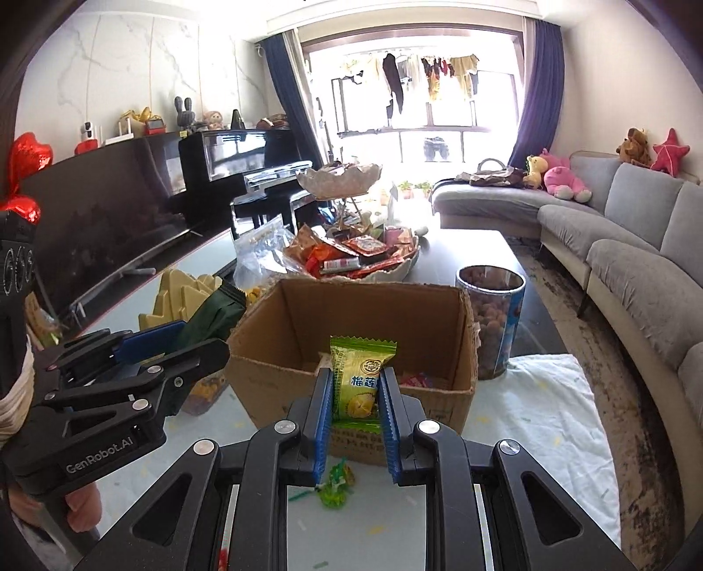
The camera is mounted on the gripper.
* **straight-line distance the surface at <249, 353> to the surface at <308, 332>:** 106 millimeters.
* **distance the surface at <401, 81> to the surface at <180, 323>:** 3387 millimeters.
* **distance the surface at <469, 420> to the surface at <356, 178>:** 466 millimeters.
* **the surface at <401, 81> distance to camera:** 2303 millimeters.
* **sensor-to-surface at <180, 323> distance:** 157 millimeters.
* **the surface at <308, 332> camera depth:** 376 millimeters.
